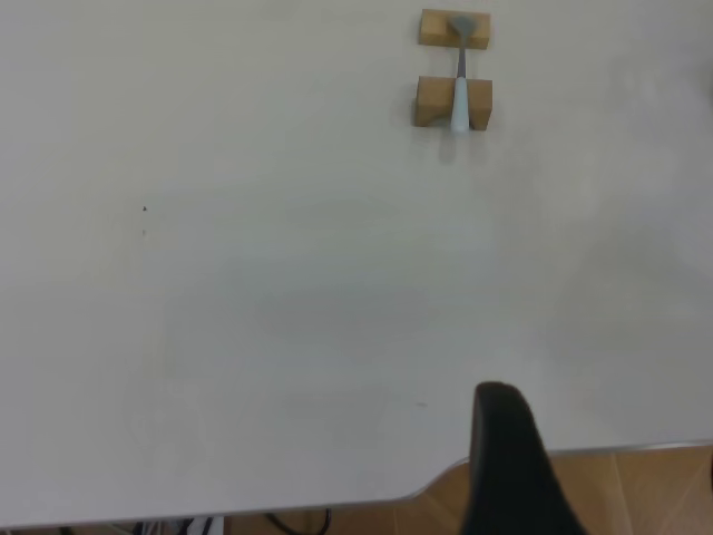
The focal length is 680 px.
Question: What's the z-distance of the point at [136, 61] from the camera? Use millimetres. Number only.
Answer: 604

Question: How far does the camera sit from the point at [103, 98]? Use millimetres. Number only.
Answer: 586

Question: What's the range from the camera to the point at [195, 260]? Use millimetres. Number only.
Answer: 523

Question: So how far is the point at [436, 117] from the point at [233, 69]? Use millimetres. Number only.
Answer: 185

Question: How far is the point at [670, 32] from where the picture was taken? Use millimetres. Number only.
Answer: 625

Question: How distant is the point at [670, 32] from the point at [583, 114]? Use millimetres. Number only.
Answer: 129

